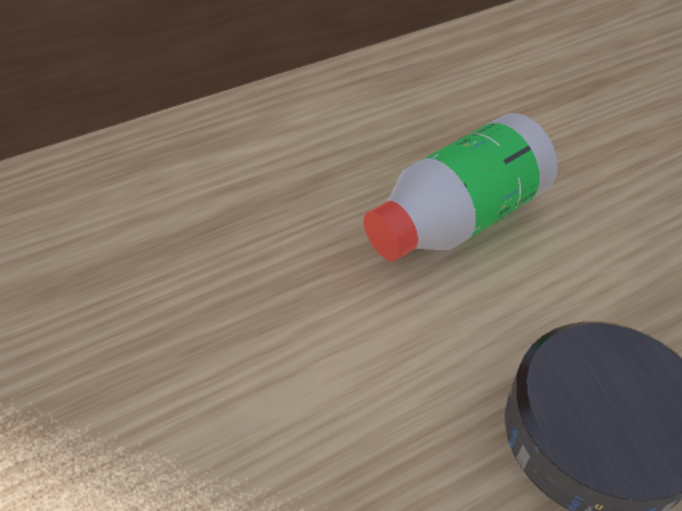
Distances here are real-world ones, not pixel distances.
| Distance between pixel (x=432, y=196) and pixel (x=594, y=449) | 14.6 centimeters |
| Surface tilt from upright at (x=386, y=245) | 0° |
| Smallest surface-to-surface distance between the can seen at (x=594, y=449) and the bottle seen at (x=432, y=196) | 7.3 centimeters |
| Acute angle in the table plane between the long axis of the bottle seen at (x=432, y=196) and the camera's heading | 53° |
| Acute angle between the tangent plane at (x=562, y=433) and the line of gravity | 90° |
